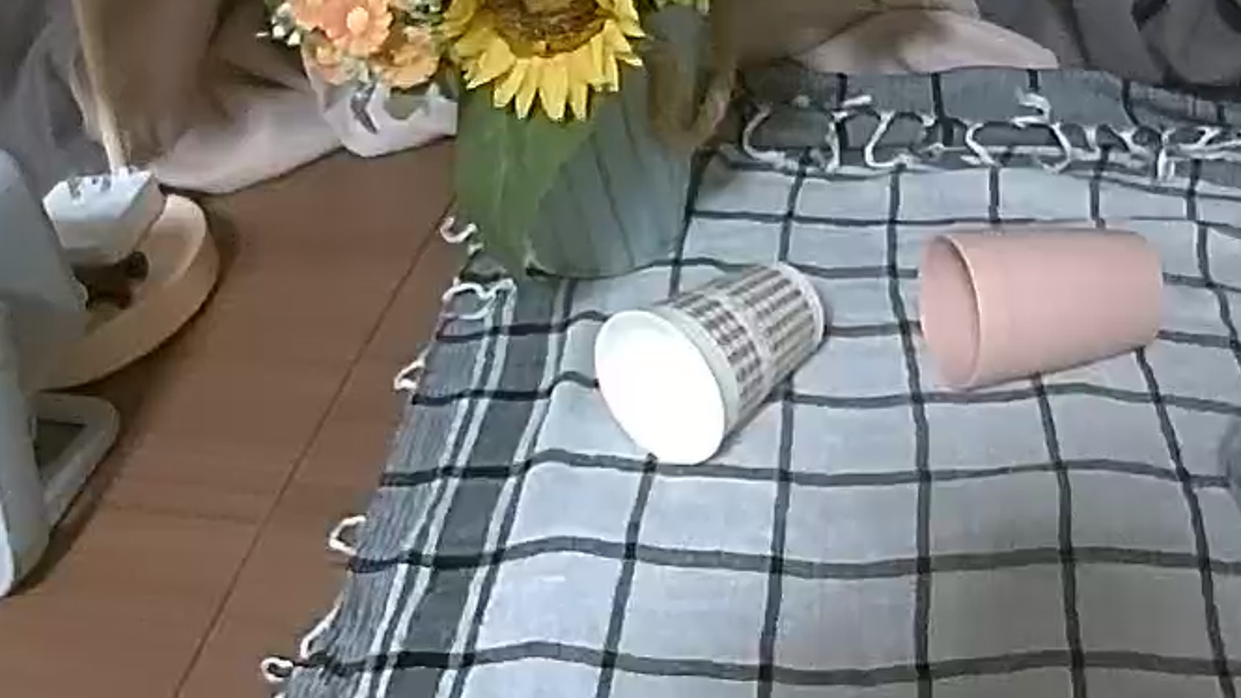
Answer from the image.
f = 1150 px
**Question:** If the white checked paper cup at pixel (689,366) were pushed directly away from the pink cup at pixel (1012,299), would it move to the left or right in the image?
**Answer:** left

**Question:** If someone named the wrong side of the white checked paper cup at pixel (689,366) for the pink cup at pixel (1012,299) from the camera's view, which side would a correction say: right or left?
**Answer:** right

